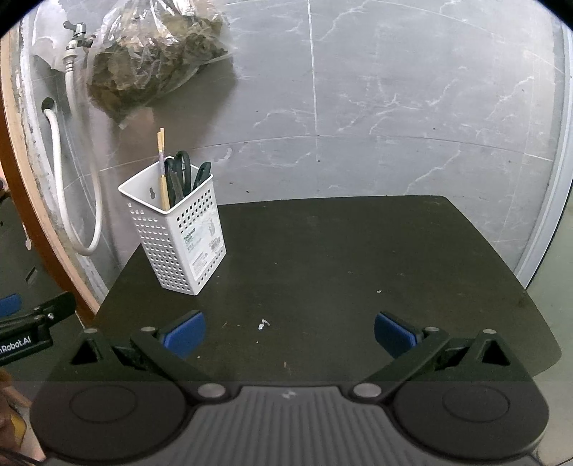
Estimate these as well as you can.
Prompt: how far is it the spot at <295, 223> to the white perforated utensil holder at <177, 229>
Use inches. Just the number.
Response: 9.8

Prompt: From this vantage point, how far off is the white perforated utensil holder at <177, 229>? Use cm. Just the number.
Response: 30.2

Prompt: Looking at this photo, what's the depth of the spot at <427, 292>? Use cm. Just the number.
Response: 33.7

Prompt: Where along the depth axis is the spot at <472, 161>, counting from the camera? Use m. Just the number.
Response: 0.515

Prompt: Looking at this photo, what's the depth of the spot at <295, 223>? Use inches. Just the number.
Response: 19.8

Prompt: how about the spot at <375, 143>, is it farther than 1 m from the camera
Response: No.

